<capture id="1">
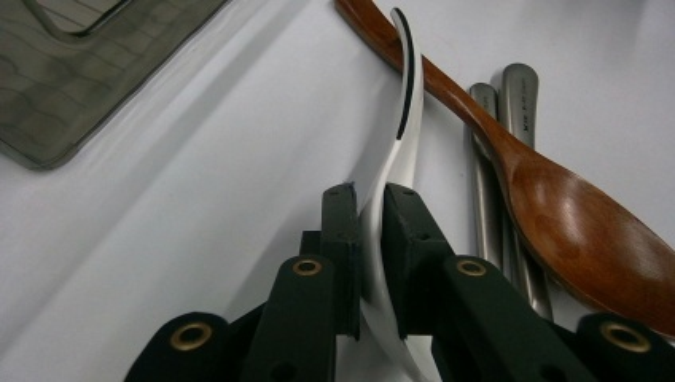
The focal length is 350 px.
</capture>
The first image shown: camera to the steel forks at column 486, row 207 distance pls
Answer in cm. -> 12.5 centimetres.
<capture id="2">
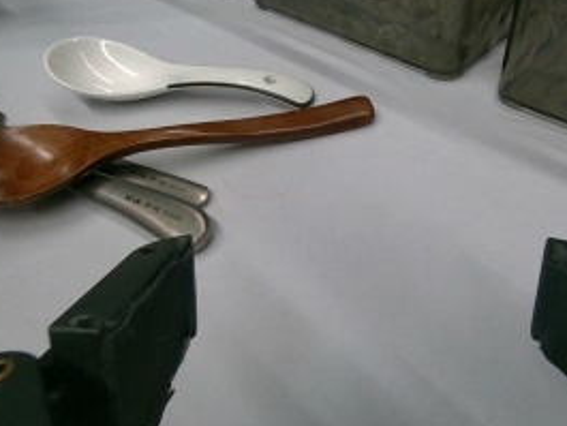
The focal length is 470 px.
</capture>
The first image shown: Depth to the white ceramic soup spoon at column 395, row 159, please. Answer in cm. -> 11.1 centimetres.
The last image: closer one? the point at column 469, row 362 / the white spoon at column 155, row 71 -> The point at column 469, row 362.
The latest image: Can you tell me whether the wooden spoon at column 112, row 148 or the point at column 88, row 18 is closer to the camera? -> The wooden spoon at column 112, row 148.
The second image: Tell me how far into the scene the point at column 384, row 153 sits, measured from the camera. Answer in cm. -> 19.1 centimetres.
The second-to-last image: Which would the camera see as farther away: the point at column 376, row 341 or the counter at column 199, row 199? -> The counter at column 199, row 199.
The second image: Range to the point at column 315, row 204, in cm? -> 17.7 centimetres.
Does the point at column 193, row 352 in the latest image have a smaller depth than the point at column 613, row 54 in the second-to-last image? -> Yes.
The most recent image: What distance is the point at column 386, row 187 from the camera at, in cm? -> 17.7 centimetres.
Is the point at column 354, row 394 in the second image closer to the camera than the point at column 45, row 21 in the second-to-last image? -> No.
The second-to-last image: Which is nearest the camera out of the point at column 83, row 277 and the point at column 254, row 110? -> The point at column 83, row 277.
